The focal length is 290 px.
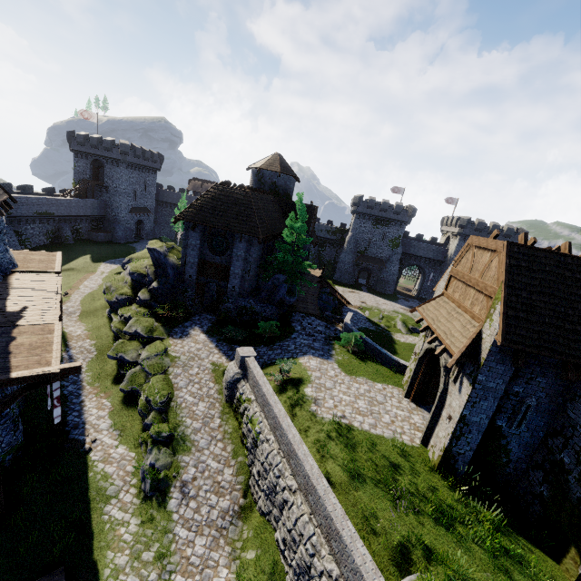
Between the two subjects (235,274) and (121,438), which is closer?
(121,438)

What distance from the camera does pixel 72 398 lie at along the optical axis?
17.0m

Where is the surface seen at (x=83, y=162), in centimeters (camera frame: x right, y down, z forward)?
(-3673, -2275, 5144)

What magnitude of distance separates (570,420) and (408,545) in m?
6.77

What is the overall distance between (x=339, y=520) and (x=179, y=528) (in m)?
6.89

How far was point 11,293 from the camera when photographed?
49.9 ft

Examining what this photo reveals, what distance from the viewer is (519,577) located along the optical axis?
8406mm

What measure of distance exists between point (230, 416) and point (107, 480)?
5.96m

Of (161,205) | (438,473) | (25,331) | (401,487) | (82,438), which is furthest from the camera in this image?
(161,205)

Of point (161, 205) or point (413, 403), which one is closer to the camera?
point (413, 403)

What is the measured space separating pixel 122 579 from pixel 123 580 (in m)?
0.07

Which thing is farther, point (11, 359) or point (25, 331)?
point (25, 331)

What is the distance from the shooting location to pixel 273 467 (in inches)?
468

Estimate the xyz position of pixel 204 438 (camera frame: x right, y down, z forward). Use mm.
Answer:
(-4400, 7612, 14898)

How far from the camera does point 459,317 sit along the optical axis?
40.0ft

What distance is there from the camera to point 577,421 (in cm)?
946

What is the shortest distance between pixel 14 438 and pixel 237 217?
17.6m

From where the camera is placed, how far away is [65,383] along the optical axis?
1794 cm

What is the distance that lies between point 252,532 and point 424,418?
9349 mm

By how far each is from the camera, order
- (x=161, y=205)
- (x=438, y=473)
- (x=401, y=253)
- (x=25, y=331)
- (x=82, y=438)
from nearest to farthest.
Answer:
1. (x=438, y=473)
2. (x=25, y=331)
3. (x=82, y=438)
4. (x=401, y=253)
5. (x=161, y=205)

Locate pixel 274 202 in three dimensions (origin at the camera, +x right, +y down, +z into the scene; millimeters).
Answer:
(-1707, -9414, 31219)

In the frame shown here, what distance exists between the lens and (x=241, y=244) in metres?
22.8

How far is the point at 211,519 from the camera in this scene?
477 inches
